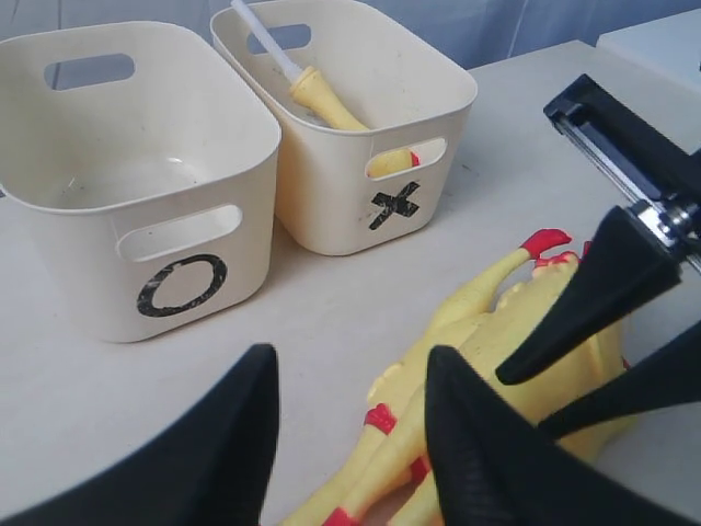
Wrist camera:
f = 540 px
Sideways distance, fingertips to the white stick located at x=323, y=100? From here, 27 mm to the left.
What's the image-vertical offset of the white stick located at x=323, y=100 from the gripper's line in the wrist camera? Move 14 mm up.
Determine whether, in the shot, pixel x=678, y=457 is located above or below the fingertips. In the shot, pixel x=678, y=457 is below the fingertips.
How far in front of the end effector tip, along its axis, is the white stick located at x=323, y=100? 440 mm in the pointing direction.
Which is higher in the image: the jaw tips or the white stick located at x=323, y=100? The white stick located at x=323, y=100 is higher in the image.
